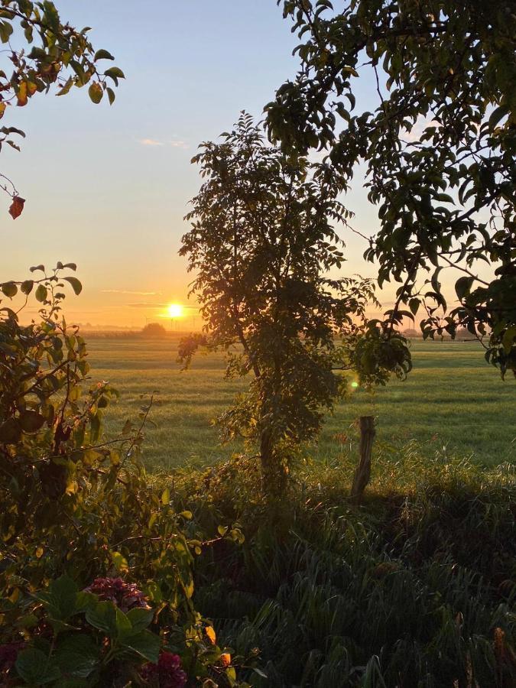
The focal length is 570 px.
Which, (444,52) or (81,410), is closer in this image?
(81,410)

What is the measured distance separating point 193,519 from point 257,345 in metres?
1.85

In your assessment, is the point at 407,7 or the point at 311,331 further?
the point at 311,331

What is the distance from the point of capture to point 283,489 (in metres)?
6.30

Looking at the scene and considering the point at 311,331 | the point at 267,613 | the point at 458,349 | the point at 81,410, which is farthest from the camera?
the point at 458,349

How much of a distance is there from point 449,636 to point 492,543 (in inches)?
82.8

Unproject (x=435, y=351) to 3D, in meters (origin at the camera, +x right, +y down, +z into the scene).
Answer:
(18.51, 0.76, 59.62)

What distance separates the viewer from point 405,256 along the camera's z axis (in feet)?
10.5

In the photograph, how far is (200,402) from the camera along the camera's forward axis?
20.7 meters

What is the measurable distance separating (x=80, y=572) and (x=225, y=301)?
12.4 feet

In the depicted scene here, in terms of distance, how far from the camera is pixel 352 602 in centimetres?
413

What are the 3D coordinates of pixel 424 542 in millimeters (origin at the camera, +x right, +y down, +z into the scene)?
(1633, 1944, 5598)

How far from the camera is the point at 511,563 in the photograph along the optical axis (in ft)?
17.5

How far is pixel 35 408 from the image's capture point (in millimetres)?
2293

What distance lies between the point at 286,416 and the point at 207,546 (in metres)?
1.44

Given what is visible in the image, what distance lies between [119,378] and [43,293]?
1063 inches

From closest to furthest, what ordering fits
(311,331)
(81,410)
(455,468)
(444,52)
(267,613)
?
(81,410) → (444,52) → (267,613) → (311,331) → (455,468)

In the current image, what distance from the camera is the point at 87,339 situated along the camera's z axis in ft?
257

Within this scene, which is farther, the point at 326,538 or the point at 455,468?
the point at 455,468

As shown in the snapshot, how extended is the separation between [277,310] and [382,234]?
2.91m

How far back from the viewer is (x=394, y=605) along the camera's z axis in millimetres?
4223

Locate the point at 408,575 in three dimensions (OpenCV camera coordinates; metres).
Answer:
(1.20, 1.84, 4.55)

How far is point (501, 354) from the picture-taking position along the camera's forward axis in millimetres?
3150
